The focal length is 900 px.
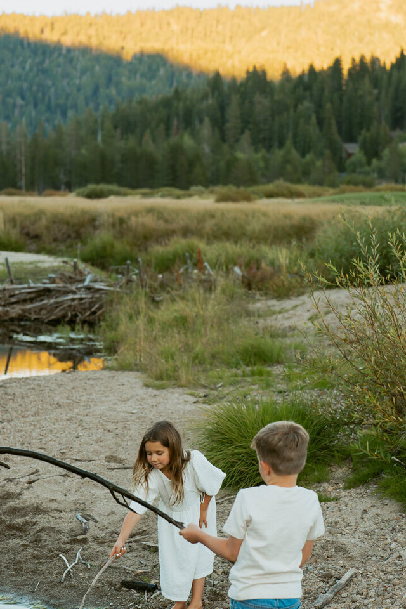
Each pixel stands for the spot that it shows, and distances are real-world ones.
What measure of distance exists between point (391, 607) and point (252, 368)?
21.5ft

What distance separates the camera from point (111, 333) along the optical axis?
53.4 ft

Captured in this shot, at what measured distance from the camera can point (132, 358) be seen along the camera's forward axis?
1333cm

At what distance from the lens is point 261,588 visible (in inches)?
138

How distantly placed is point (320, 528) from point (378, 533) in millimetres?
2490

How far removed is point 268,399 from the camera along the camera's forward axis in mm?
8197

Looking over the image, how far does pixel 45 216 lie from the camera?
3320 cm

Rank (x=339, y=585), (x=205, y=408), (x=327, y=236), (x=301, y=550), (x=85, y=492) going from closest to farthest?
(x=301, y=550) < (x=339, y=585) < (x=85, y=492) < (x=205, y=408) < (x=327, y=236)

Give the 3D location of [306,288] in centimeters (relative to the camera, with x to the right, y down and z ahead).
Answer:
(201, -30, 1764)

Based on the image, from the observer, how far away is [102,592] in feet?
19.1

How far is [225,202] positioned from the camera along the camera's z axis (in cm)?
5108

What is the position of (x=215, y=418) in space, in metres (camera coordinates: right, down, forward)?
(0.11, 1.01, 8.01)

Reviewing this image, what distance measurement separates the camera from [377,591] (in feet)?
16.6

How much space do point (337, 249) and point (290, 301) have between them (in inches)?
60.9

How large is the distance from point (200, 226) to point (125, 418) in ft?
65.1

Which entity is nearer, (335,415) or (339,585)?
(339,585)

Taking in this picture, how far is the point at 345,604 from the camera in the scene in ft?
16.4

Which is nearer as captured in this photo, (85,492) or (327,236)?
(85,492)

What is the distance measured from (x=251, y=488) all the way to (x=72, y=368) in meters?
11.4

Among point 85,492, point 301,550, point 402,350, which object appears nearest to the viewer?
point 301,550

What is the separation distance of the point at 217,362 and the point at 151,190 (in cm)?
6639

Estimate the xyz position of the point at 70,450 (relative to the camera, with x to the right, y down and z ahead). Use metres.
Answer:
(-1.27, 1.40, 8.59)

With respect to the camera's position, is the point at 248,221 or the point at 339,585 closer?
the point at 339,585
